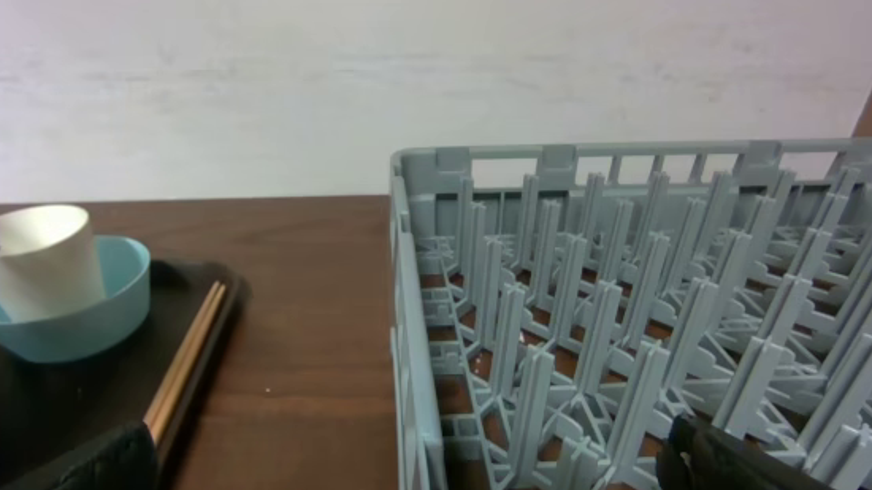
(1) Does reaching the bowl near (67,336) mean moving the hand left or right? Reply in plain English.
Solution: Aligning the TCP with the bowl near (67,336) requires a shift to the left.
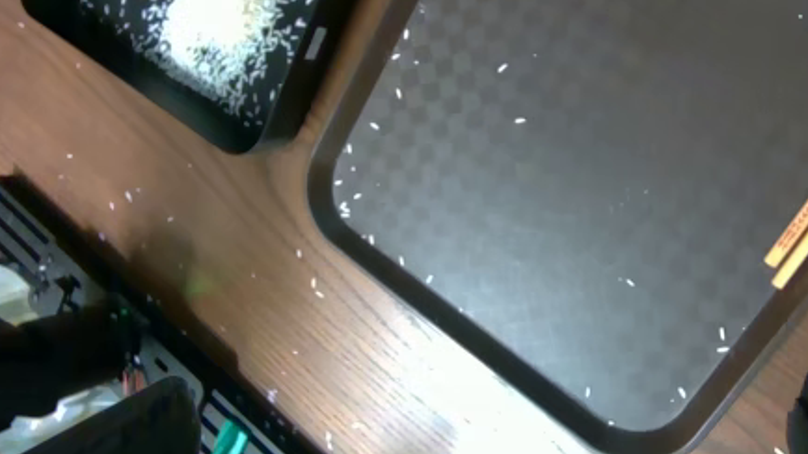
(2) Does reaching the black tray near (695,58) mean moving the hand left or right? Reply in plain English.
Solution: Aligning the TCP with the black tray near (695,58) requires a shift to the right.
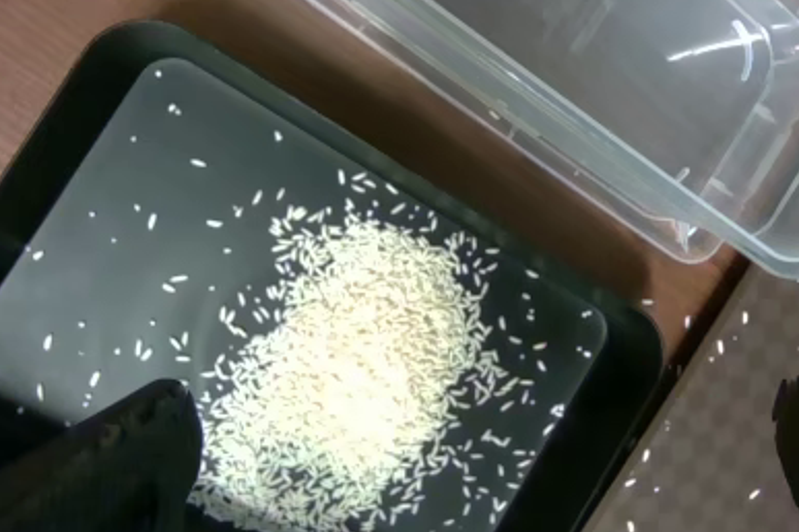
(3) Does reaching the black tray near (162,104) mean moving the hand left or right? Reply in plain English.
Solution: Aligning the TCP with the black tray near (162,104) requires a shift to the left.
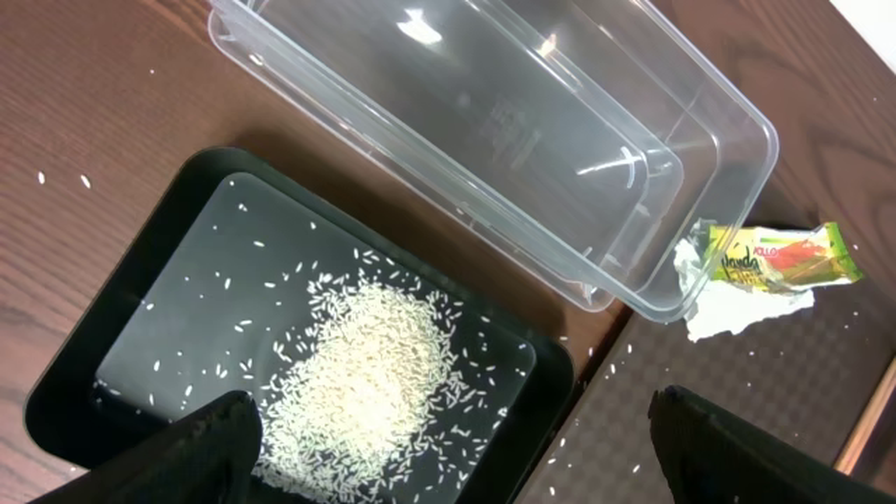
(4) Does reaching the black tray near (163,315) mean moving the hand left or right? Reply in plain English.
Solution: Aligning the TCP with the black tray near (163,315) requires a shift to the left.
